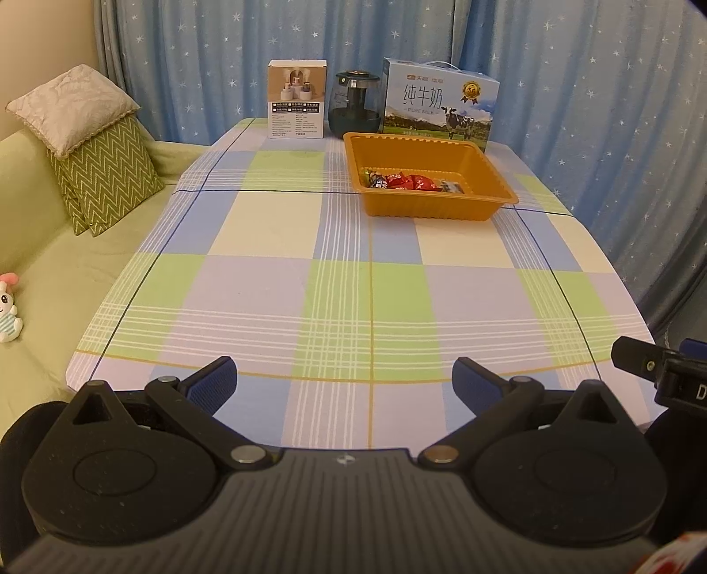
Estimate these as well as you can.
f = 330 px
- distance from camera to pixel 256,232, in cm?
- The camera is 46.7 cm from pixel 256,232.
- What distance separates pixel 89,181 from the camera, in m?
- That's 0.879 m.
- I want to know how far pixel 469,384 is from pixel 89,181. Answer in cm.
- Close to 128.9 cm.
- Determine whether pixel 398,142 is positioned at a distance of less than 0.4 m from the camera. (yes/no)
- no
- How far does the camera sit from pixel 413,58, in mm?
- Close to 758 mm.
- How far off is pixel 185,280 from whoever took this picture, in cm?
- Roughly 38.9 cm.
